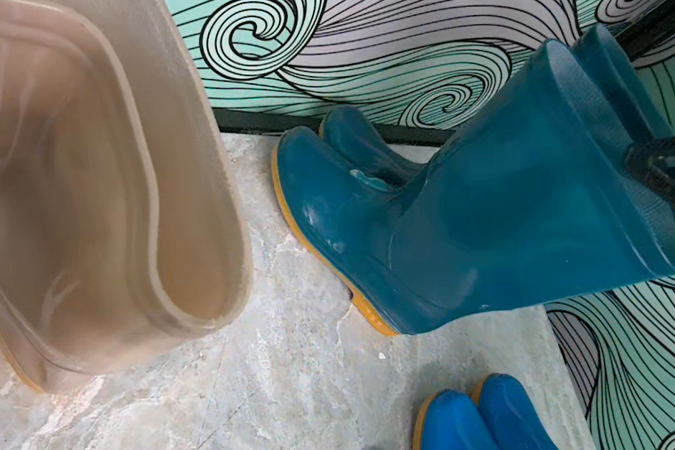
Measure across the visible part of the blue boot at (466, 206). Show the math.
Actual size ≈ 26.9 cm
Edges: (321, 256), (624, 153)
Size in pixels = √((624 − 321)² + (256 − 153)²) = 320 px
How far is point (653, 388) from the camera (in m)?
0.65
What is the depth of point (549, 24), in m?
0.57
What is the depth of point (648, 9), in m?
0.59
